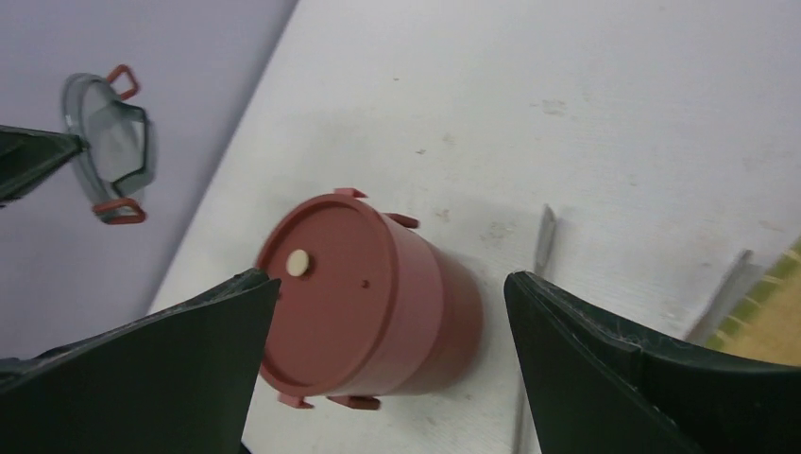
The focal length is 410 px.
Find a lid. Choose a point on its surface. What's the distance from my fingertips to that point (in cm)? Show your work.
Where the fingertips would meet: pixel (389, 276), depth ≈ 14.9 cm
Lid: pixel (329, 255), depth ≈ 30.7 cm
Forward = object depth - fingertip depth = 30.7 - 14.9 = 15.8 cm
Right of the fingertips ≈ -4.8 cm
Down from the fingertips ≈ 0.4 cm
Distance = √(forward² + right² + down²) = √(15.8² + (-4.8)² + 0.4²) = 16.5 cm
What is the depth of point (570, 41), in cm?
44.1
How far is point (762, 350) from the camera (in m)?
0.269
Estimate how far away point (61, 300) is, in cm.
66.5
